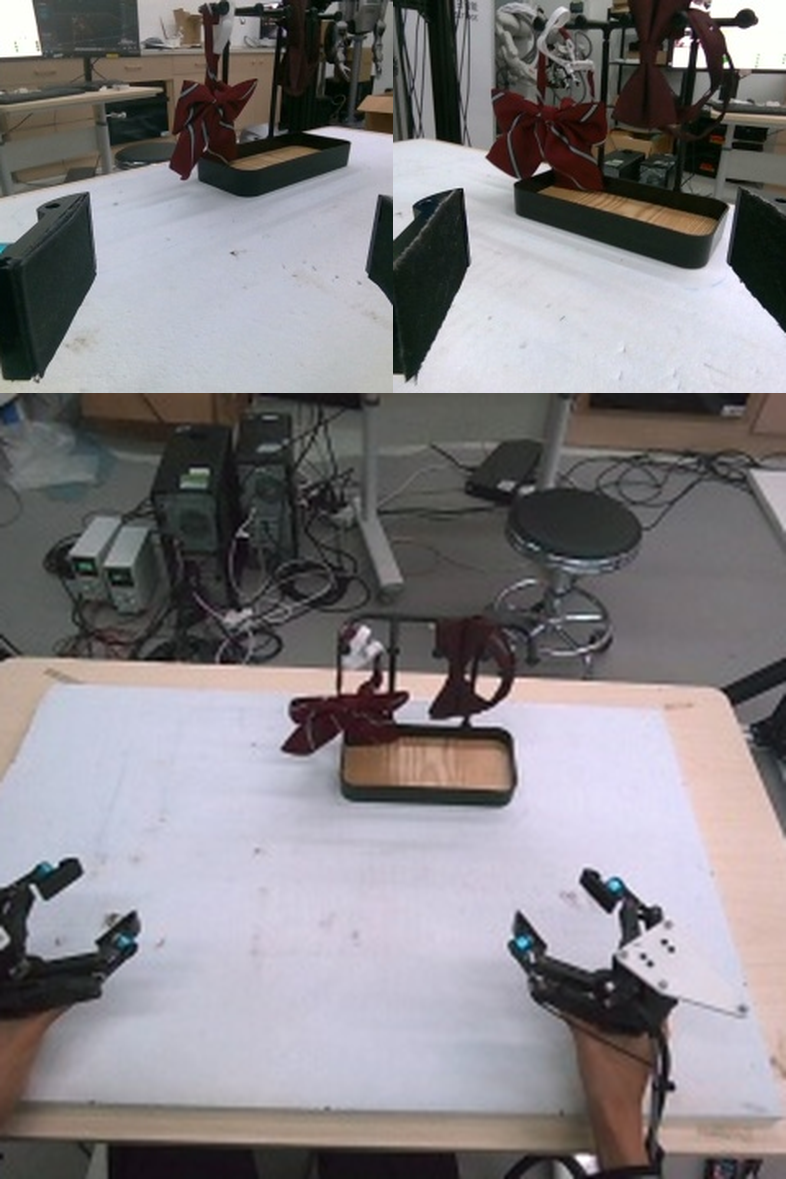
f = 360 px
Looking through the camera, the point at (x=423, y=372) is about 6.9 inches away.
The direct distance between the point at (x=647, y=241) and the plain bow seen at (x=652, y=69) works out to 5.5 inches.
Comparing how far the plain bow seen at (x=652, y=69) and the point at (x=655, y=356) are from the camera, the nearer is the point at (x=655, y=356).
The point at (x=482, y=117) and the point at (x=423, y=372) are 99.1 inches apart.
The depth at the point at (x=651, y=172) is 69.8 inches.
The point at (x=655, y=356) and the point at (x=652, y=41) are 9.2 inches apart.
The 3D distance between the point at (x=742, y=71) and the point at (x=651, y=172) comes to 23.3 inches.
